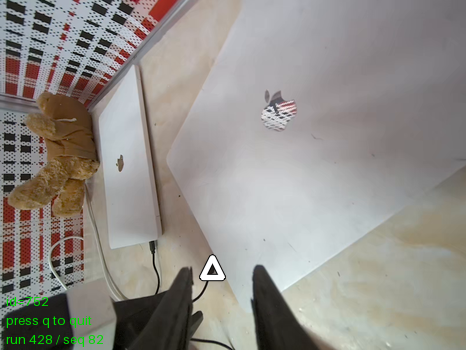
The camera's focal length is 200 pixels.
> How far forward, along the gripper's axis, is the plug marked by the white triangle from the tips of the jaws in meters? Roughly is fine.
approximately 0.10 meters
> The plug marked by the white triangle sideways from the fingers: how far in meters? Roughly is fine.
left by 0.01 meters
